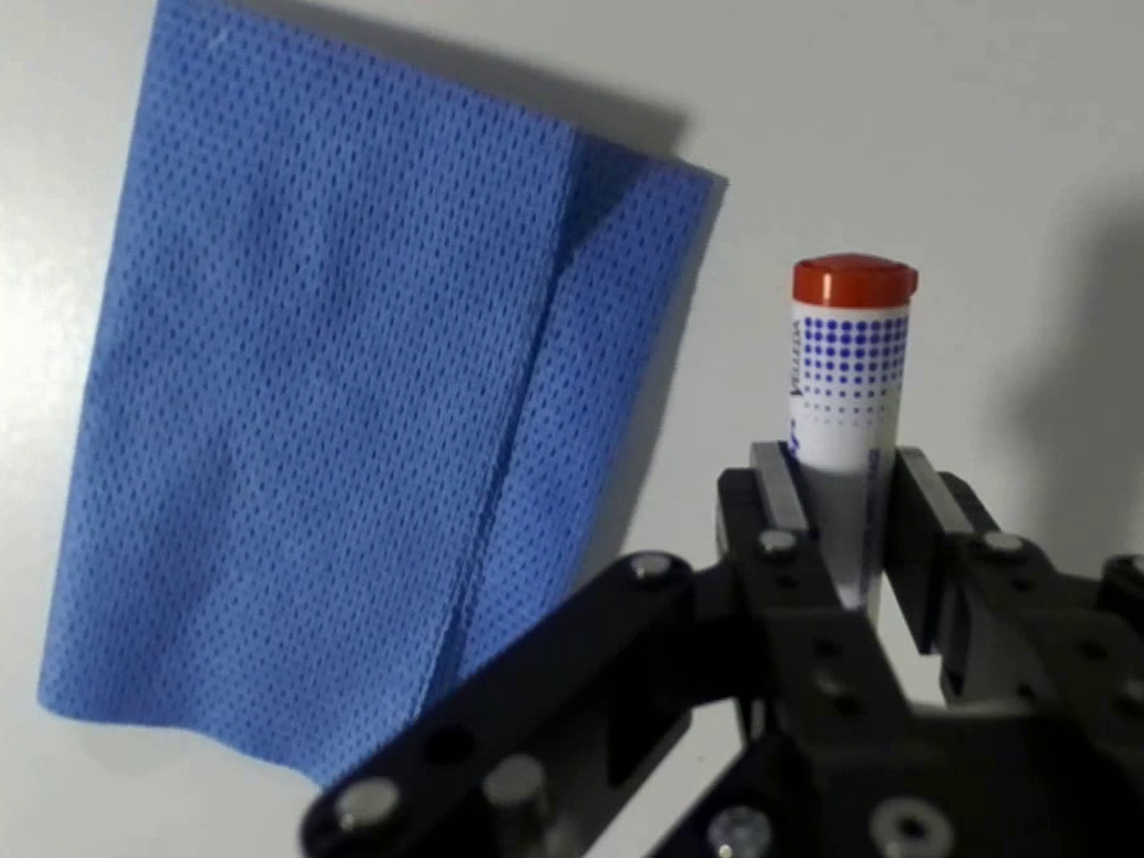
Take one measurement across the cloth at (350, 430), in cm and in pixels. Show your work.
Physical size ≈ 12.6 cm
Endpoints: (96, 340), (594, 518)
Apparent size = sqrt((594 - 96)^2 + (518 - 340)^2) = 529 px
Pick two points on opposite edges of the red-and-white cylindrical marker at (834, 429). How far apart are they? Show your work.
Physical size ≈ 1.8 cm
Endpoints: (791, 424), (896, 437)
Apparent size = sqrt((896 - 791)^2 + (437 - 424)^2) = 106 px
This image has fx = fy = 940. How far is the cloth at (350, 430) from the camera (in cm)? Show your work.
Depth = focal length * physical size / apparent size = 940 * 12.6 / 529 = 22.4 cm
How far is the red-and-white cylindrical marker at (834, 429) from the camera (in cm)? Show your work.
Depth = focal length * physical size / apparent size = 940 * 1.8 / 106 = 16.0 cm
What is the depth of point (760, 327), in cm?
21.8
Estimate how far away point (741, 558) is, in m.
0.131
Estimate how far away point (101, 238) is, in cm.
23.2
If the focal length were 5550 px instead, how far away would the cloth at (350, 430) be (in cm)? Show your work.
Depth = focal length * physical size / apparent size = 5550 * 12.6 / 529 = 132.2 cm
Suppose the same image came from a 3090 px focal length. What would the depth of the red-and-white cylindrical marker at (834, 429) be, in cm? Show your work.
Depth = focal length * physical size / apparent size = 3090 * 1.8 / 106 = 52.5 cm
